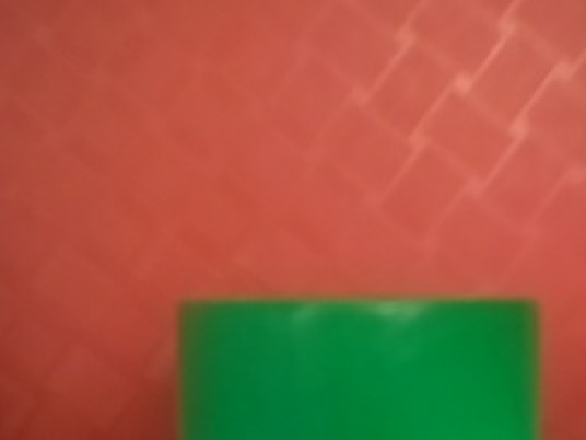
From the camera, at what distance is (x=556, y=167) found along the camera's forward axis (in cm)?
8.0

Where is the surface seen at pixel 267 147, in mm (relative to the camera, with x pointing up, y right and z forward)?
(8, -3, 82)

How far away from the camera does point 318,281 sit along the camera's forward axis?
8.0 centimetres

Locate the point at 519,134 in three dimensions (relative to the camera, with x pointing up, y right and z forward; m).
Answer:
(0.010, 0.025, 0.080)

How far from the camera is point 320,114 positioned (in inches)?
3.23

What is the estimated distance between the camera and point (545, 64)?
0.081 metres

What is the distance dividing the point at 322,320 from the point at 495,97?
0.114 ft

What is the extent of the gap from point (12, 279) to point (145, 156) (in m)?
0.020

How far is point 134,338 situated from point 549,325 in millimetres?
46

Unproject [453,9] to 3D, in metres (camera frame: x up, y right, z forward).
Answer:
(0.023, 0.018, 0.082)

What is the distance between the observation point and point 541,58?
0.081 meters

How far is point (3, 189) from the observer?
8.3 cm

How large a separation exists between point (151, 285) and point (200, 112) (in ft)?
0.065

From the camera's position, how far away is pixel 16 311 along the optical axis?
82 millimetres

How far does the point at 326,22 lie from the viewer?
0.083m

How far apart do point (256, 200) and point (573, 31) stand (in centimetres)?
4.0

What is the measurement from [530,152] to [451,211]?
1.1 cm

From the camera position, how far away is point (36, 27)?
0.085m
